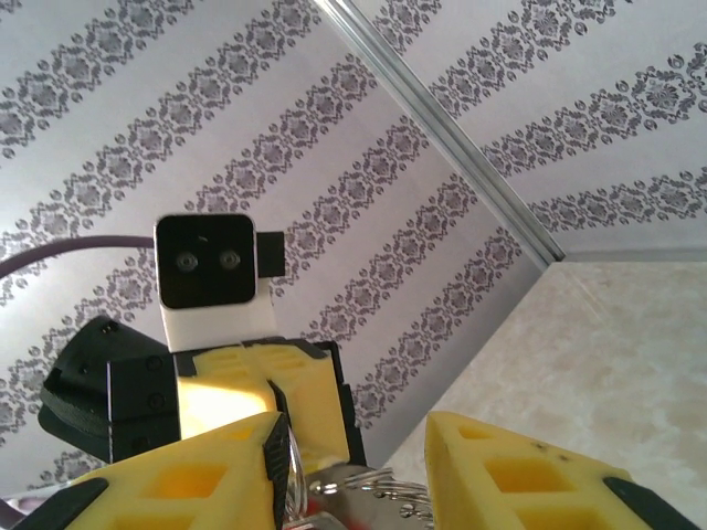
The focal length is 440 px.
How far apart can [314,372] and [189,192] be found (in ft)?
1.955

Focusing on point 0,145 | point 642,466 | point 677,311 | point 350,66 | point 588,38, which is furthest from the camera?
point 350,66

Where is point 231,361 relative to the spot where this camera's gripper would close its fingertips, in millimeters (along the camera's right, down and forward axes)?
(-44, -3, 61)

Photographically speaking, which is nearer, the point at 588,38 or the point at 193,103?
the point at 588,38

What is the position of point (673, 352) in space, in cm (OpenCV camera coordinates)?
(34.2, 8.9, 46.0)

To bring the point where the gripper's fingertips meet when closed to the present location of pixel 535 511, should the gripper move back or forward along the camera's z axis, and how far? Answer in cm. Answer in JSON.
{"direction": "back", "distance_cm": 3.6}

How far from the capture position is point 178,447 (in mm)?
73

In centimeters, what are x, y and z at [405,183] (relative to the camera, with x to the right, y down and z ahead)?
(9.0, -14.9, 75.3)

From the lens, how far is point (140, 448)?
170mm

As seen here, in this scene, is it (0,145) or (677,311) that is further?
(0,145)

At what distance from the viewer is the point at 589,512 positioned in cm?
5.7

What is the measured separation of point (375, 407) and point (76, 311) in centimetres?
48.7

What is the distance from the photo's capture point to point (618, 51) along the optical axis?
451 millimetres

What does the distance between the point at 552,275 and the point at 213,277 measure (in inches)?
26.95

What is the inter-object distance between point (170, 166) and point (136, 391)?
0.555 meters

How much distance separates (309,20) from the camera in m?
0.702

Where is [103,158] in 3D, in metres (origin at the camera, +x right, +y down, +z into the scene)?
(-0.366, -0.162, 0.628)

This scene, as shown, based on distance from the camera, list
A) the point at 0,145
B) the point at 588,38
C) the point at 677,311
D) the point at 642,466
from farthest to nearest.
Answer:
1. the point at 0,145
2. the point at 677,311
3. the point at 588,38
4. the point at 642,466

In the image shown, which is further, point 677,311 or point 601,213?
point 601,213

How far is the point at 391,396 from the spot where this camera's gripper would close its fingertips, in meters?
0.688

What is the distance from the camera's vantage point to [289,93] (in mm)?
697

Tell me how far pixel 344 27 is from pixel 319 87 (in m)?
0.107

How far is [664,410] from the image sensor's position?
1.378 ft

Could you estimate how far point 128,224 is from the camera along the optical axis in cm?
64.0

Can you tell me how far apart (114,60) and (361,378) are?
621mm

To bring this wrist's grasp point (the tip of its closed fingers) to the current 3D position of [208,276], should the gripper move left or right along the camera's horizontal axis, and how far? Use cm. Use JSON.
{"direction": "left", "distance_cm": 6.5}

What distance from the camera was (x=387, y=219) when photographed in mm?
747
